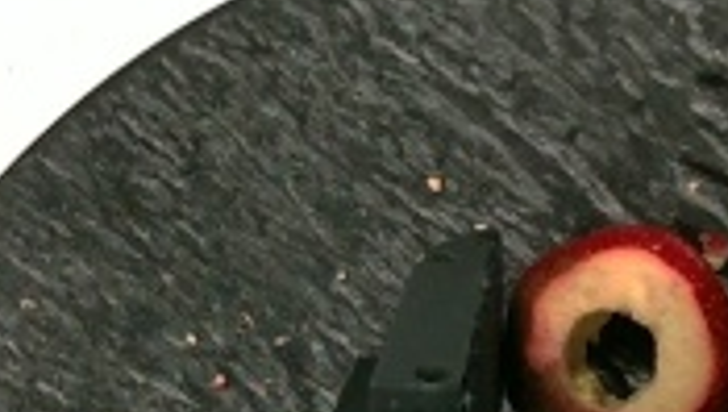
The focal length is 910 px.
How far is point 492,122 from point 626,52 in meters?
0.020

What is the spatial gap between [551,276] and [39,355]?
0.271ft

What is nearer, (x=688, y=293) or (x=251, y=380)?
(x=688, y=293)

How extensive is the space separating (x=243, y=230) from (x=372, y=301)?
21mm

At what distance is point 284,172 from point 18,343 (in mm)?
44

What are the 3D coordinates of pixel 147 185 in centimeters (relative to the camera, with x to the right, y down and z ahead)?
(-2.9, -0.3, 13.4)

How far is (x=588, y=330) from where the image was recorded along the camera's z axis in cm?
8.3

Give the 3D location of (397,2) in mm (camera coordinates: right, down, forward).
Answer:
(5, -27, 123)

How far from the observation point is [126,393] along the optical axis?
13.5 cm

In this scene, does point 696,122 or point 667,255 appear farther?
point 696,122

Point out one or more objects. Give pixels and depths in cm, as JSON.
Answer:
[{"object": "cored red slice", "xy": [626, 351], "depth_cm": 8.4}, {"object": "black plate", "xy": [297, 151], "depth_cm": 12.9}]

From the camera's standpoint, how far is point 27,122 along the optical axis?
0.554 ft

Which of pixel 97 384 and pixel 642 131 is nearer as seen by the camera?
pixel 642 131

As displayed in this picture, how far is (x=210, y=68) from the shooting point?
0.431 ft

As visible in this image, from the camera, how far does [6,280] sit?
0.452 ft

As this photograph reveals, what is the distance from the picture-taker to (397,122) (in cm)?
12.5

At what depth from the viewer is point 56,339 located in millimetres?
137

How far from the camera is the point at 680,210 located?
11.1cm
